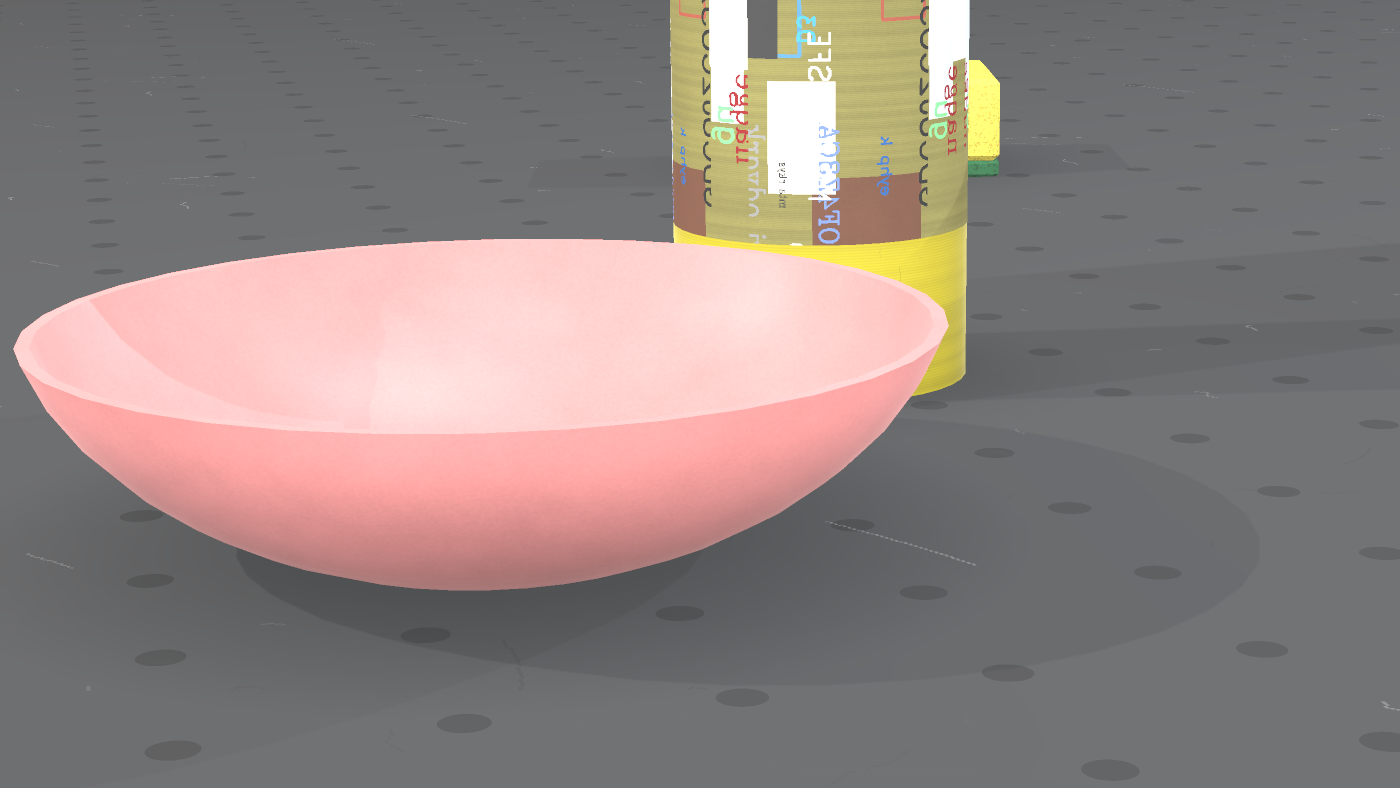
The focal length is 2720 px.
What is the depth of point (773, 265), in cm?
62.8
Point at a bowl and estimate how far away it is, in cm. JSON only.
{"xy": [483, 371], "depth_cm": 63.8}
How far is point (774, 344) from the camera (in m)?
0.619
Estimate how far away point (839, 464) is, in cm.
52.8
